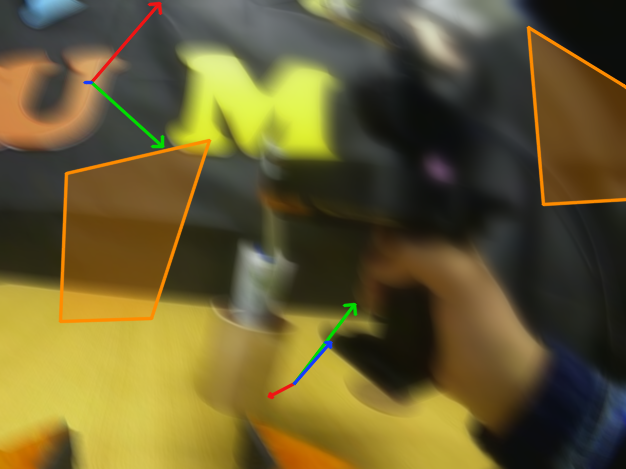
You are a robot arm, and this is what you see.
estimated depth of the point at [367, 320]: 79.6 centimeters
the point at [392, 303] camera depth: 19.7 centimeters
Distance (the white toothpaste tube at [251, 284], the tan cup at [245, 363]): 9.1 centimeters
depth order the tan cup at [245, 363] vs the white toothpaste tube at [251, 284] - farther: the white toothpaste tube
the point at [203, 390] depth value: 27.9 centimeters
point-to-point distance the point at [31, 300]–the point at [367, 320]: 72.2 centimeters
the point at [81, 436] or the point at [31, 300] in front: the point at [81, 436]
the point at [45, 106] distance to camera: 50.4 centimeters
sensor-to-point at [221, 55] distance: 66.0 centimeters
